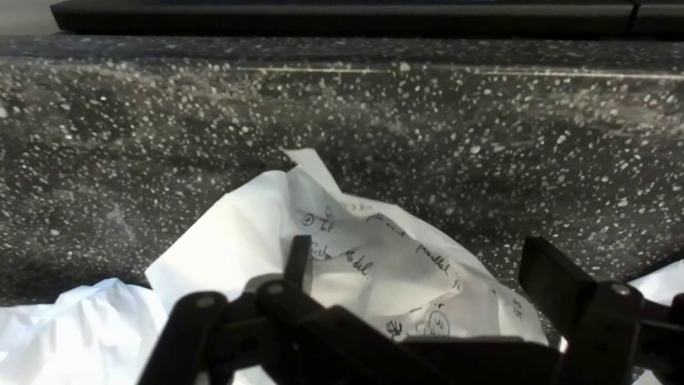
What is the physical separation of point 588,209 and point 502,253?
0.134ft

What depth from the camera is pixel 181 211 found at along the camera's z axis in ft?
0.65

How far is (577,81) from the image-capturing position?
13.6 cm

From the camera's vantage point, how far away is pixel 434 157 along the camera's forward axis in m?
0.16

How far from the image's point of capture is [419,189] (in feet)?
0.56

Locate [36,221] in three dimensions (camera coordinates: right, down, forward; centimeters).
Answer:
(-17.0, 1.5, 21.6)

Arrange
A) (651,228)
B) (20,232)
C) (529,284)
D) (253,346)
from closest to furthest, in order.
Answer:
(253,346) < (529,284) < (651,228) < (20,232)

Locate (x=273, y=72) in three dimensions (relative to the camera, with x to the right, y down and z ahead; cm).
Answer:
(-2.7, -4.6, 14.8)

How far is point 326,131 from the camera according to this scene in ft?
0.52

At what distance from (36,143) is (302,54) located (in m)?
0.14

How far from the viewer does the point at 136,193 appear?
0.636 ft

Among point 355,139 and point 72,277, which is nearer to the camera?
point 355,139

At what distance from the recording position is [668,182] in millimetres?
154

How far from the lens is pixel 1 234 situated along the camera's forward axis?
0.741 ft

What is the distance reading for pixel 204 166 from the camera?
0.585ft

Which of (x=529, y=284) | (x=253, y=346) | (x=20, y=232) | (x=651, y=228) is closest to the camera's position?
(x=253, y=346)

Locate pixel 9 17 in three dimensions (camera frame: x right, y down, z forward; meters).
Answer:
(-0.288, -0.153, 0.338)

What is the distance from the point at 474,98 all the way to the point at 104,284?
0.22 metres

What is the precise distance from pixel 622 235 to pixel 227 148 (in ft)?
0.58

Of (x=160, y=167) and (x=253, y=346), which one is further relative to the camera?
(x=160, y=167)

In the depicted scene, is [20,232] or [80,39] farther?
[20,232]

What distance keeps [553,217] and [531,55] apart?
0.07m

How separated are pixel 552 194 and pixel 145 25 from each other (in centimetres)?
33.5
